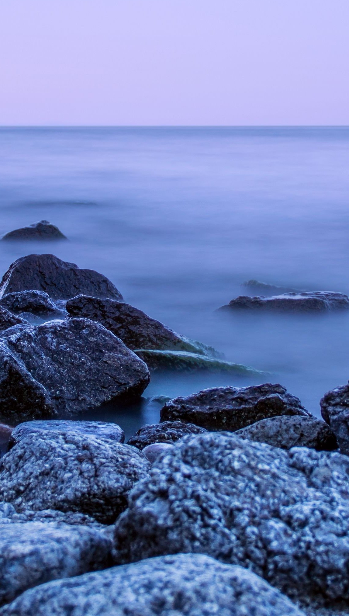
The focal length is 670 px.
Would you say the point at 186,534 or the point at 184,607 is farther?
the point at 186,534

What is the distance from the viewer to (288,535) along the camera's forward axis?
7.46ft

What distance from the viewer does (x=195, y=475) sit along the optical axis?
7.97ft

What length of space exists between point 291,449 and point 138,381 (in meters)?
3.16

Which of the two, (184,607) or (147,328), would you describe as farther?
(147,328)

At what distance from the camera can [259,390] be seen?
521 centimetres

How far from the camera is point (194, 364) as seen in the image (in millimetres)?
6783

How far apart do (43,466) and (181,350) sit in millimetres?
4085

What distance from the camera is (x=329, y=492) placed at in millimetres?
2480

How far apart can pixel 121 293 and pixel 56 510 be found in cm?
801

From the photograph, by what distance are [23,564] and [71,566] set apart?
0.16 meters

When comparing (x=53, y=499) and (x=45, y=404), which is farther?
(x=45, y=404)

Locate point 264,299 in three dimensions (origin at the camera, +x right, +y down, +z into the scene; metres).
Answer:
(1.23, -0.12, 9.16)

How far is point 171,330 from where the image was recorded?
24.1 feet

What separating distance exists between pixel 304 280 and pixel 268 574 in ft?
33.5

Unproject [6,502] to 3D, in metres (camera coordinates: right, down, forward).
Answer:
(-0.76, 0.88, 3.06)

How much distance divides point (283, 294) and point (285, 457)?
750cm

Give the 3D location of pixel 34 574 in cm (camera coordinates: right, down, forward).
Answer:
(-45, 85, 216)

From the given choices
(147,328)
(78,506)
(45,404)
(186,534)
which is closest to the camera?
(186,534)

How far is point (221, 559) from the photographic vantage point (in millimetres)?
2238

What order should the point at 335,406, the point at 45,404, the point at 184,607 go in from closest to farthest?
the point at 184,607
the point at 335,406
the point at 45,404

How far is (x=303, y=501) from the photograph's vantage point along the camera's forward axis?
239 centimetres

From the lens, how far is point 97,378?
18.3ft
